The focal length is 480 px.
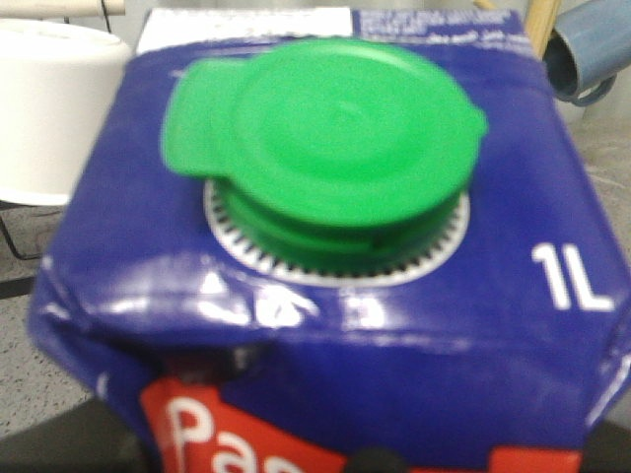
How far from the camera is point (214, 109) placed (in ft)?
0.20

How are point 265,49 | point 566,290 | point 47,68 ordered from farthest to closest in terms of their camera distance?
point 47,68
point 265,49
point 566,290

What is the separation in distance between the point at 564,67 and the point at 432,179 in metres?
0.44

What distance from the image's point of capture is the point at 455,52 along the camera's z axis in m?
0.08

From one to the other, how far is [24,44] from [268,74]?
251 millimetres

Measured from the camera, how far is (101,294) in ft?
0.18

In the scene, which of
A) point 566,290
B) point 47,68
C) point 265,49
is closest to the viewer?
point 566,290

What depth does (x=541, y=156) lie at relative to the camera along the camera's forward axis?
6.8cm

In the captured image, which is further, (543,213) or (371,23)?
(371,23)

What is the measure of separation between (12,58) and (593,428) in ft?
0.95

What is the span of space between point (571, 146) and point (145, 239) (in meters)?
0.06

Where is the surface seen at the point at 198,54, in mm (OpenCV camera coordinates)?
(-20, -27, 83)

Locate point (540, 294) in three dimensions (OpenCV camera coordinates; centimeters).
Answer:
(2.6, 0.9, 5.5)

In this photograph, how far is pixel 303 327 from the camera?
5.3 cm

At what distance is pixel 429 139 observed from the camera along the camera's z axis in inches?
2.31

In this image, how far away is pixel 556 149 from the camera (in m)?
0.07

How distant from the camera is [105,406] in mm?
64

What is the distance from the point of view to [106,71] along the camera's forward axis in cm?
27.6

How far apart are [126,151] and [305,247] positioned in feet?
0.10

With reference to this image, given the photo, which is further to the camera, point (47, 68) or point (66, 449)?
point (47, 68)

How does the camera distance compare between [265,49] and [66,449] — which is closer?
[66,449]

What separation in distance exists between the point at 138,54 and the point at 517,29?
0.220 ft

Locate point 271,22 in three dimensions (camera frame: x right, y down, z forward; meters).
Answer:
(-0.008, -0.036, 0.090)
